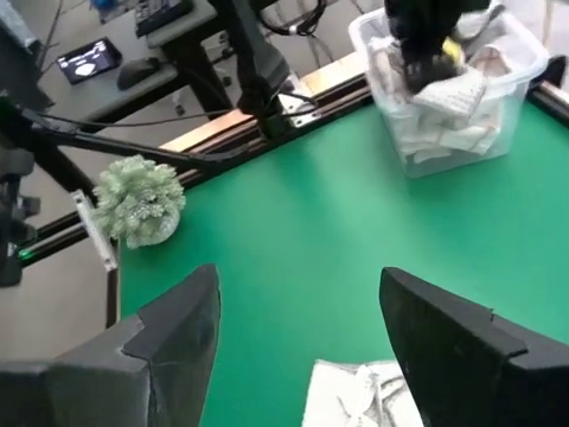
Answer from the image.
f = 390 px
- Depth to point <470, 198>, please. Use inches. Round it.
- approximately 21 in
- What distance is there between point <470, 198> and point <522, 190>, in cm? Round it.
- approximately 6 cm
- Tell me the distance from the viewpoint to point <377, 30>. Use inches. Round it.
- approximately 24 in
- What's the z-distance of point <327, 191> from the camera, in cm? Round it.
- approximately 63 cm
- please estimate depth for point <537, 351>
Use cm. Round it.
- approximately 6 cm
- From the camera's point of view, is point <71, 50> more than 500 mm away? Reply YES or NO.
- YES
